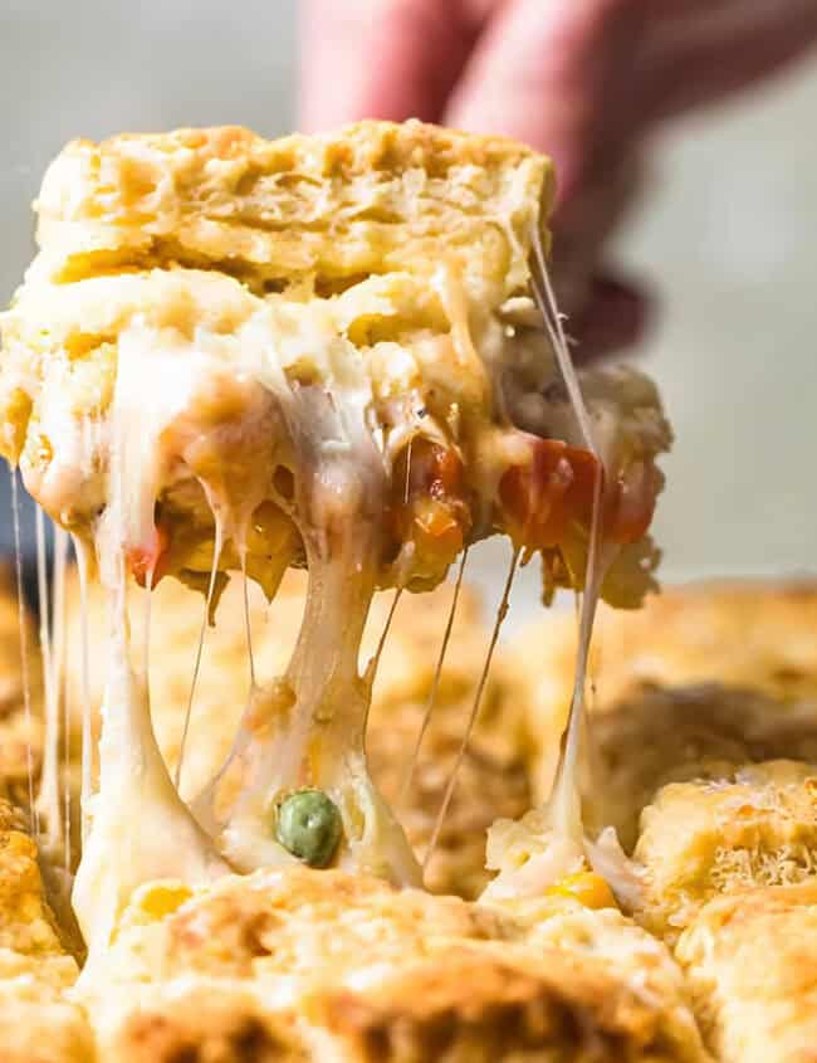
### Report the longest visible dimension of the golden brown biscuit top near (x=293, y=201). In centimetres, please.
5.7

